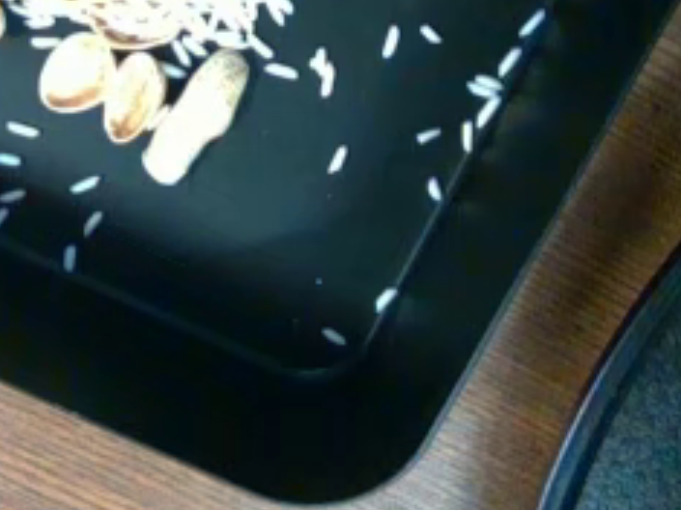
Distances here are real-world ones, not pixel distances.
Question: Could you work out the distance between the spot at pixel column 436, row 172 and the spot at pixel column 456, row 505?
Answer: 0.084 metres

Question: depth from camera for the spot at pixel column 436, row 172
Answer: 0.209 metres

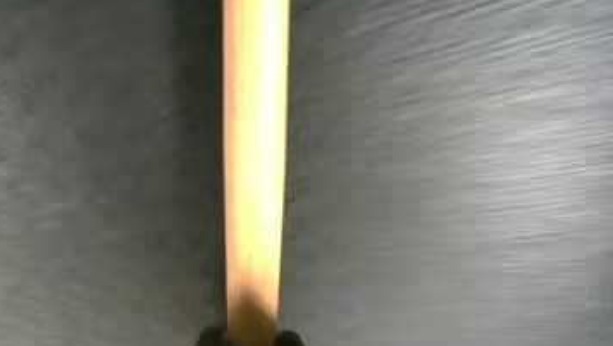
Question: Could you work out the distance between the spot at pixel column 235, row 157 and the spot at pixel column 12, row 188?
Answer: 0.036 metres

Question: depth from camera for the spot at pixel column 383, row 243
Answer: 0.096 metres

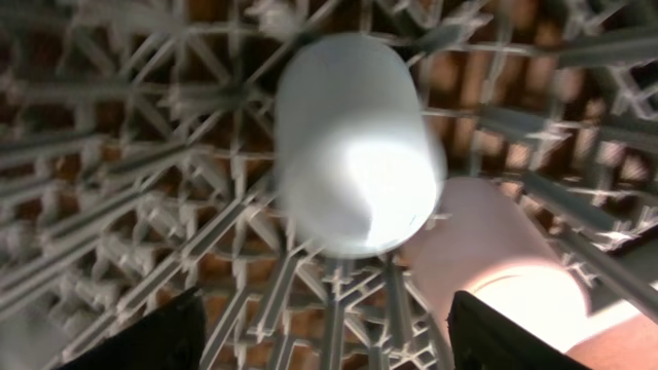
Question: Could you work out the distance between the spot at pixel column 157, row 82 and the spot at pixel column 87, row 173?
Answer: 0.089 metres

Question: depth from camera for the spot at pixel column 305, row 336
Answer: 0.277 metres

